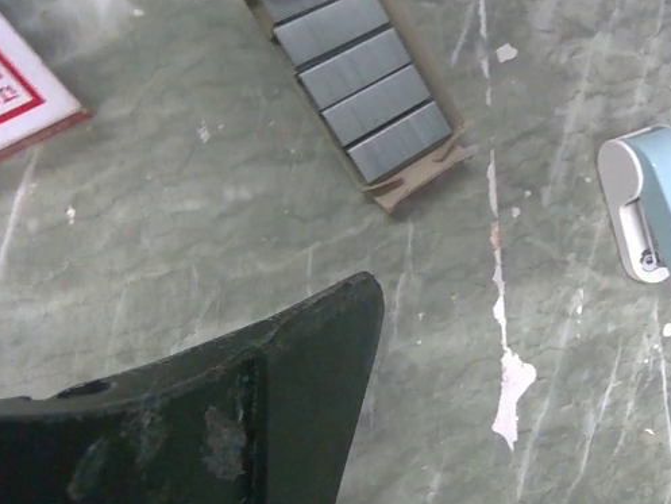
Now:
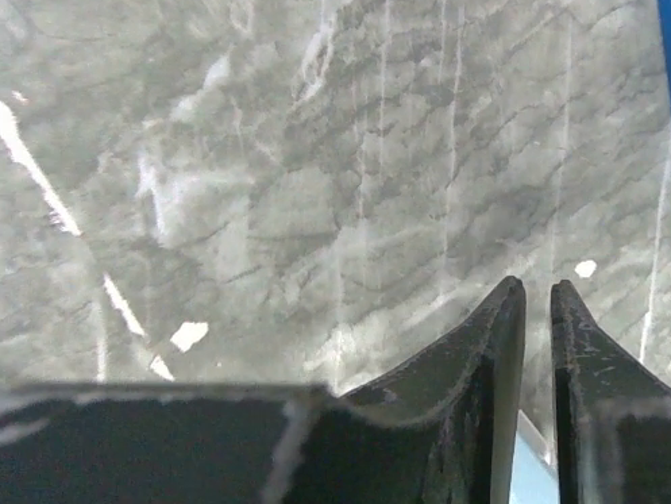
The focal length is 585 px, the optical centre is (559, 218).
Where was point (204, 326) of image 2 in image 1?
[515, 52]
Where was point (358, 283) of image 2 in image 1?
[597, 71]
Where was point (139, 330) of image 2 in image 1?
[484, 34]
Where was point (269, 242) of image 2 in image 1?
[562, 19]
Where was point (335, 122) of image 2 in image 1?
out of view
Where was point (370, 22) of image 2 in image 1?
out of view
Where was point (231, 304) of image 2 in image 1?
[532, 46]
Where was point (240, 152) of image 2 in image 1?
out of view
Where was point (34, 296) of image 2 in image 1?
out of view
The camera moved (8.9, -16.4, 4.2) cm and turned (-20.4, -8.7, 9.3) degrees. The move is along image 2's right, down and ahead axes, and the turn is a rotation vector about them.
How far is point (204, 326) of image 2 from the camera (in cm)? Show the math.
Same point in image 1: (515, 52)
Lens distortion: small
Corrected for the turn = (515, 52) rotated by (20.4, 8.7, -9.3) degrees = (554, -205)
Disparity in y = -205 − 326 = -531 px
Pixels from centre = -205 − 218 = -423 px
Depth = (focal length × move down − pixels from centre × move ahead) / disparity = (585 × (-16.4) − (-423) × 4.2) / (-531) = (-9594 − (-1776.6)) / (-531) = -7817.4 / (-531) = 14.7 cm
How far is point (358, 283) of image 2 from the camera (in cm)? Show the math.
Same point in image 1: (597, 71)
Lens distortion: small
Corrected for the turn = (597, 71) rotated by (20.4, 8.7, -9.3) degrees = (655, -203)
Disparity in y = -203 − 283 = -486 px
Pixels from centre = -203 − 218 = -421 px
Depth = (focal length × move down − pixels from centre × move ahead) / disparity = (585 × (-16.4) − (-421) × 4.2) / (-486) = (-9594 − (-1768.2)) / (-486) = -7825.8 / (-486) = 16.1 cm
